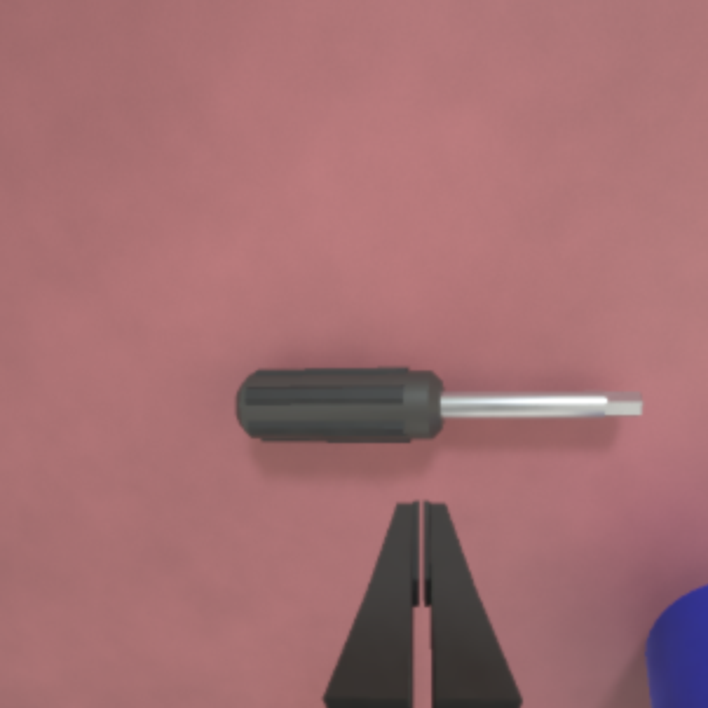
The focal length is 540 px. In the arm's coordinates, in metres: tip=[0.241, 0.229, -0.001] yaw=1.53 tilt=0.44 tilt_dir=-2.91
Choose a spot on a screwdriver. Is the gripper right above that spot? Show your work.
Screwdriver: at (392, 404)
Where the gripper would land: (444, 419)
Offset right in the picture ≈ -0.012 m
Offset up in the picture ≈ 0.012 m
Picture right, in the arm's axes = (cos(yaw), sin(yaw)) = (cos(1.53), sin(1.53)) = (0.041, 0.999)
Picture up, in the arm's axes = (-sin(yaw), cos(yaw)) = (-0.999, 0.041)
Move = offset right · picture right + offset up · picture up = -0.012 · (0.041, 0.999) + 0.012 · (-0.999, 0.041) = (-0.012, -0.011) m
Target = tip + move = (0.241, 0.229) + (-0.012, -0.011) = (0.229, 0.218) m
Length of the move = √((-0.012)² + (-0.011)²) = 0.016 m
Lined up (within 0.02 m)? 0.016 < 0.02, so yes
